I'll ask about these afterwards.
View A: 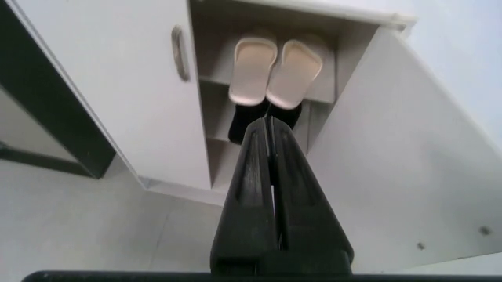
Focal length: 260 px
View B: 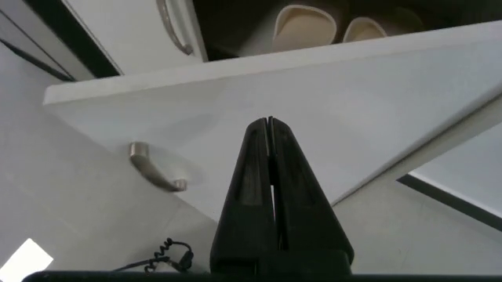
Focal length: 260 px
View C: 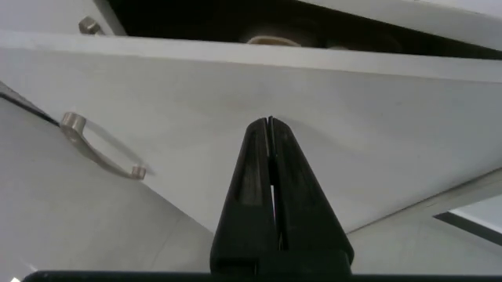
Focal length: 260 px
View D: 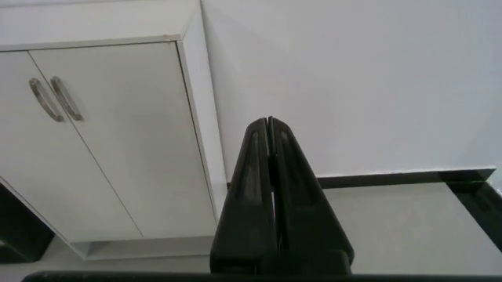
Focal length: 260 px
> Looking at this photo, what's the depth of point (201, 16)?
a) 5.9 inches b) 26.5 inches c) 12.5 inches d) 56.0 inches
b
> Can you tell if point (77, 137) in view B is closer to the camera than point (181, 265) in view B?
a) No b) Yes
a
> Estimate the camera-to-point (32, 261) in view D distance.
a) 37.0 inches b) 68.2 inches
a
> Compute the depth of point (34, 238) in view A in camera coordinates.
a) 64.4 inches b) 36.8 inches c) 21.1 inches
b
